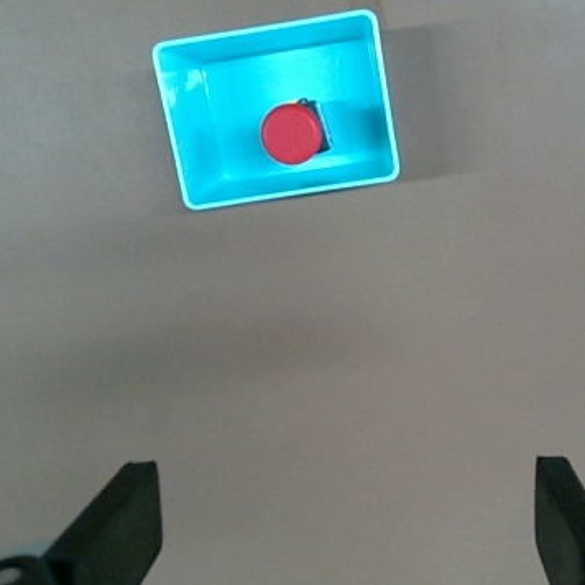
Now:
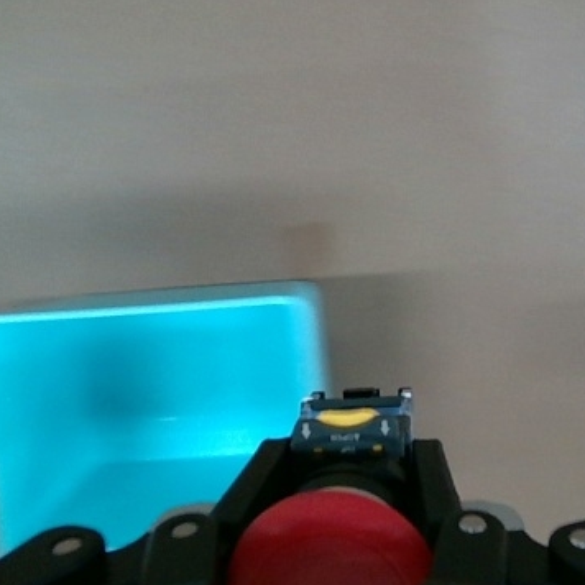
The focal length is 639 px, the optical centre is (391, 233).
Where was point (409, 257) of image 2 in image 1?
[441, 9]
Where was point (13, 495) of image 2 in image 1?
[191, 166]
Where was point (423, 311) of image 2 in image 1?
[452, 49]
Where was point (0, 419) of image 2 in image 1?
[180, 113]
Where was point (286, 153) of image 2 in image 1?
out of view
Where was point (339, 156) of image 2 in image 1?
out of view
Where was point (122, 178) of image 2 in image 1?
out of view
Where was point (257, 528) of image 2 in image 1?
on the gripper
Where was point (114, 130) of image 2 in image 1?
out of view
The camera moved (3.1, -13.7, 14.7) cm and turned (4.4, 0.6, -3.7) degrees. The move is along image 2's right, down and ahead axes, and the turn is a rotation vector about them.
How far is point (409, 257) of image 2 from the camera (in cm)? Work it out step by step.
In image 1: (441, 9)
Lens distortion: small
Without the rotation = (441, 9) rotated by (-4.4, -0.6, 3.7) degrees = (446, 66)
Shift in y = 66 - 257 = -191 px
Pixels from centre = 66 - 233 = -167 px
Depth = (focal length * move down - pixels from centre * move ahead) / shift = (639 * (-13.7) - (-167) * 14.7) / (-191) = (-8754.3 - (-2454.9)) / (-191) = -6299.4 / (-191) = 33.0 cm
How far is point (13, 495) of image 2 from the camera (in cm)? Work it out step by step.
In image 1: (191, 166)
Lens distortion: small
Without the rotation = (191, 166) rotated by (-4.4, -0.6, 3.7) degrees = (188, 202)
Shift in y = 202 - 495 = -293 px
Pixels from centre = 202 - 233 = -31 px
Depth = (focal length * move down - pixels from centre * move ahead) / shift = (639 * (-13.7) - (-31) * 14.7) / (-293) = (-8754.3 - (-455.7)) / (-293) = -8298.6 / (-293) = 28.3 cm
